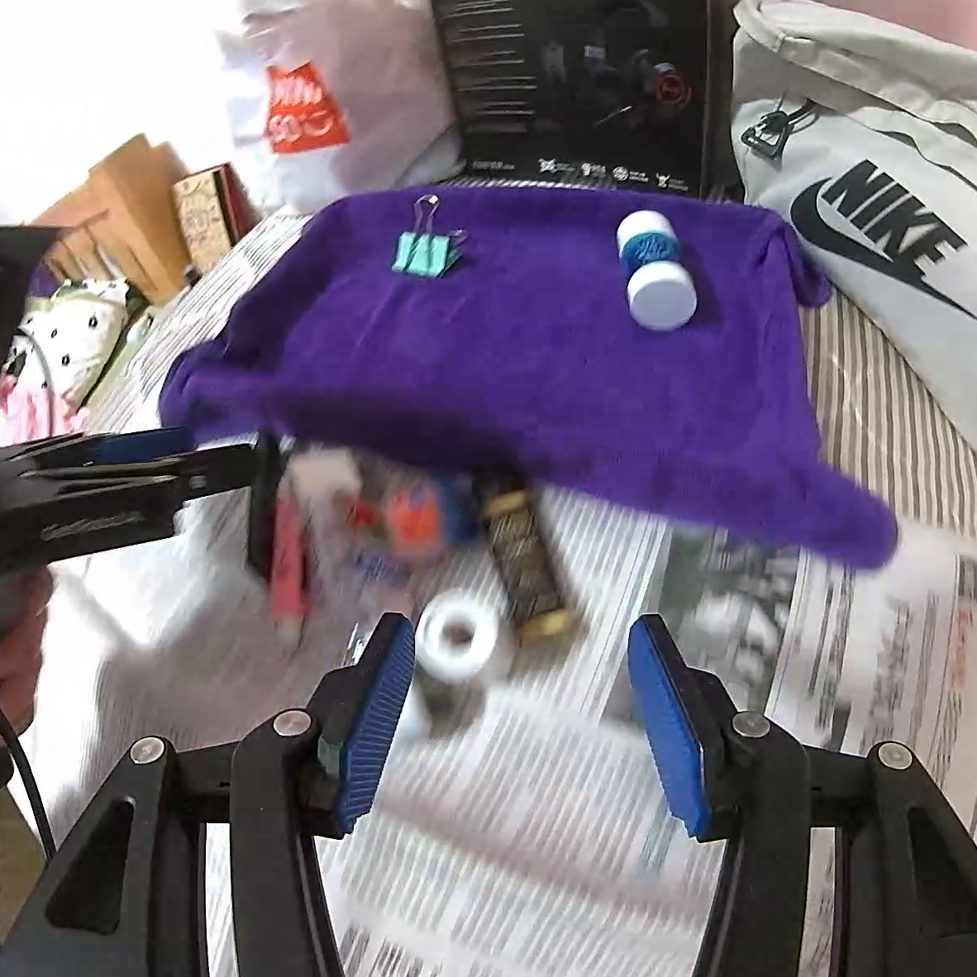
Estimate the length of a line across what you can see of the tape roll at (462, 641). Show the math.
Physical span ≈ 3.1 cm
Edge pixels: (464, 593), (464, 683)
Span in the image = 683 - 593 = 90 px
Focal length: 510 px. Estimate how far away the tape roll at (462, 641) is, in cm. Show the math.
Depth = focal length × physical span / span in the image = 510 × 3.1 / 90 = 17.6 cm
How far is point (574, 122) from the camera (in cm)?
31.6
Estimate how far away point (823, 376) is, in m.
0.24
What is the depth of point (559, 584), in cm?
20.1
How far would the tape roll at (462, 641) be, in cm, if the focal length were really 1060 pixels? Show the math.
Depth = focal length × physical span / span in the image = 1060 × 3.1 / 90 = 36.5 cm
